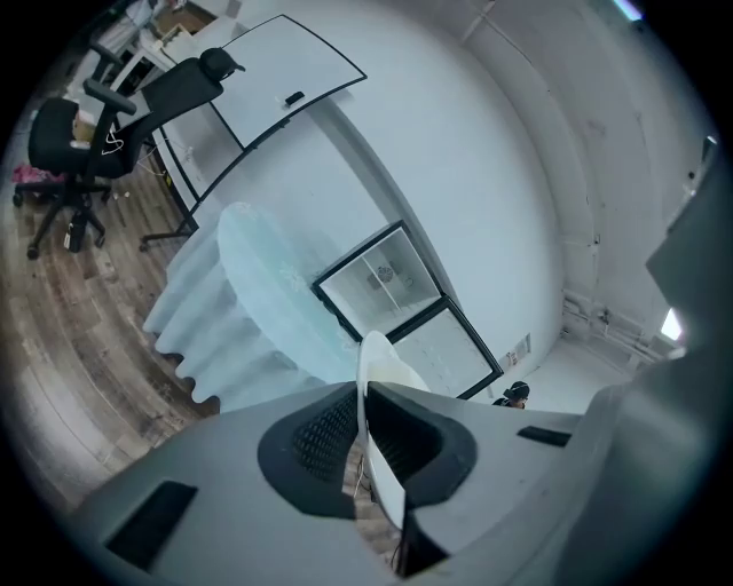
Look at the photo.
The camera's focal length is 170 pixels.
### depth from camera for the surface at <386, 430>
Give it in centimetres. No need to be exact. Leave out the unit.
8

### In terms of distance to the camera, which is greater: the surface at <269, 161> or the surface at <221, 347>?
surface at <269, 161>

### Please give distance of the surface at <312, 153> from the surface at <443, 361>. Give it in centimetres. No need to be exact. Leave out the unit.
146

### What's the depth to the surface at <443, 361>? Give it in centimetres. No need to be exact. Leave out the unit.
66

